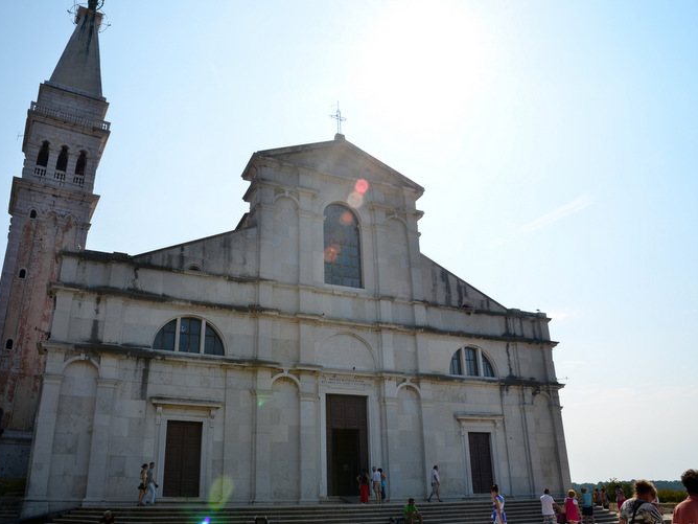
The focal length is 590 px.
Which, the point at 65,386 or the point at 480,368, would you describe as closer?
the point at 65,386

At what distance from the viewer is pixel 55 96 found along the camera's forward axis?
3939cm

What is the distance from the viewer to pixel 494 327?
28228 millimetres

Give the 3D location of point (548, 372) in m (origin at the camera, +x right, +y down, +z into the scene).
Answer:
(9.48, 5.29, 28.44)

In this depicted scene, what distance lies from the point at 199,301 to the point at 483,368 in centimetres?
1341

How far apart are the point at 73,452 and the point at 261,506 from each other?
643 centimetres

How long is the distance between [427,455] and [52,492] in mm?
13926

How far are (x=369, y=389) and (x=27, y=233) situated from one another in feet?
78.3

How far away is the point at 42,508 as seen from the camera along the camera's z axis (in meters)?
17.8

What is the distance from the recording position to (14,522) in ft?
54.7

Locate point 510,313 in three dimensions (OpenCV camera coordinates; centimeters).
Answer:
(780, 248, 2878)

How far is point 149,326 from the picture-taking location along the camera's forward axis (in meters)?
21.2

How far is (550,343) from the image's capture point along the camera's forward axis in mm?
28886

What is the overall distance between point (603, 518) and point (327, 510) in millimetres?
11288

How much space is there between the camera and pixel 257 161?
25441mm

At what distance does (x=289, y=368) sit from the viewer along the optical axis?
22.7 m

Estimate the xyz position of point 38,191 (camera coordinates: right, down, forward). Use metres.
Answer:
(-19.40, -4.37, 35.79)

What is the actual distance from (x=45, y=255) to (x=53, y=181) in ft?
17.0

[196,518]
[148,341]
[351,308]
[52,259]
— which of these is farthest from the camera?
[52,259]

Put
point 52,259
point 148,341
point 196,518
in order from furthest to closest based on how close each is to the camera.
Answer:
1. point 52,259
2. point 148,341
3. point 196,518

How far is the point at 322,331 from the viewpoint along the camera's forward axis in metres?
24.1

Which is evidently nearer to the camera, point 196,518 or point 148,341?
point 196,518

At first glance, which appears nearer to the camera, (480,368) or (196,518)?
(196,518)
